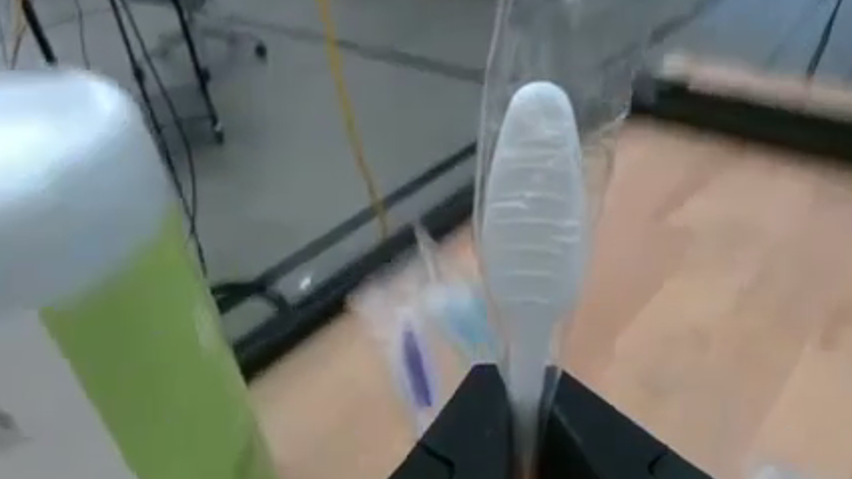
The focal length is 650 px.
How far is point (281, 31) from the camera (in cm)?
393.8
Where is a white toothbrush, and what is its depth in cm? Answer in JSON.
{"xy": [532, 239], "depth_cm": 9.7}
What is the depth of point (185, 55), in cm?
342.7
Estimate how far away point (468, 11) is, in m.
4.025
